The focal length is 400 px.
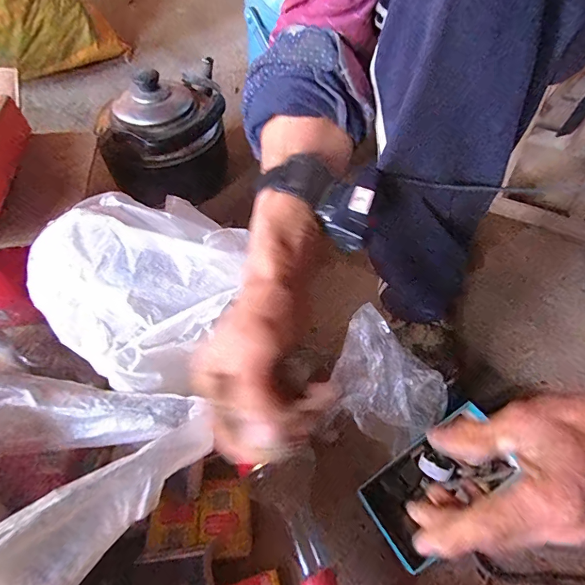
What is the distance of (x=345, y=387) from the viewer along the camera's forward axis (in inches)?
19.90

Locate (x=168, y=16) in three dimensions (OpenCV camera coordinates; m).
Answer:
(-0.342, -0.760, 1.058)

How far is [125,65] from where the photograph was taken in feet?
3.069

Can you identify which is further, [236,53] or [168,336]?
[236,53]

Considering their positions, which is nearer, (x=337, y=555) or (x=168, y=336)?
(x=168, y=336)

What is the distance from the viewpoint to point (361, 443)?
0.491 m

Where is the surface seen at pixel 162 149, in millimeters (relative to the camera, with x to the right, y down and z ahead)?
(-192, -213, 579)

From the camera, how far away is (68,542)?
0.274 meters

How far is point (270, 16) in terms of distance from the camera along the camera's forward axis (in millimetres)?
503

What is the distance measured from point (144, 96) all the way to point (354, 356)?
48.4cm

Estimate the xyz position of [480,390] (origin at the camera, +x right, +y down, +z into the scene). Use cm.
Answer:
(25.8, 13.4, 54.6)

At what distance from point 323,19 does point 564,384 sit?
1.856ft

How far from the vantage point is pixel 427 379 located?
0.483 meters

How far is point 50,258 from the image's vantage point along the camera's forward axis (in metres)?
0.389

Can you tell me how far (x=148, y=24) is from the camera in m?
1.030

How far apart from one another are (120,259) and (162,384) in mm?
120

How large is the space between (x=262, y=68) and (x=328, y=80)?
0.061 m

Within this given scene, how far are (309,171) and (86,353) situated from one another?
0.869 feet

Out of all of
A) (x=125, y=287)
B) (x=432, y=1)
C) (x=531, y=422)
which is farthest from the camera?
(x=125, y=287)

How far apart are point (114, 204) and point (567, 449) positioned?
0.449 metres

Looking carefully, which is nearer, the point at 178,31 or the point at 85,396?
the point at 85,396

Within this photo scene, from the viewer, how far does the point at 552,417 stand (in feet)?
0.867

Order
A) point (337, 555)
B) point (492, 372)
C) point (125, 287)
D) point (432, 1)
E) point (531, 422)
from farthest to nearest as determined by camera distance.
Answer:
point (492, 372) → point (337, 555) → point (125, 287) → point (531, 422) → point (432, 1)
